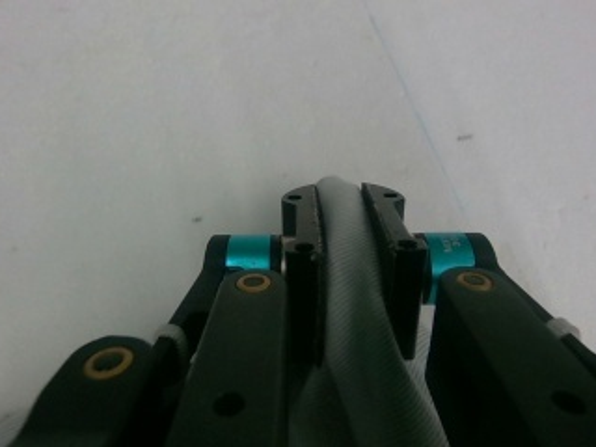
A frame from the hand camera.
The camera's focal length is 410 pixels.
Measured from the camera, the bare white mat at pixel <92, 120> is 123 mm away.
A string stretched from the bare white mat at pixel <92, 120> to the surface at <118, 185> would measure 24 mm.
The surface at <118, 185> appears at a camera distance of 117 mm.
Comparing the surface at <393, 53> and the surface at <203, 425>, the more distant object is the surface at <393, 53>.
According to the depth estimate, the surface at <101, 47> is 132 mm from the camera.
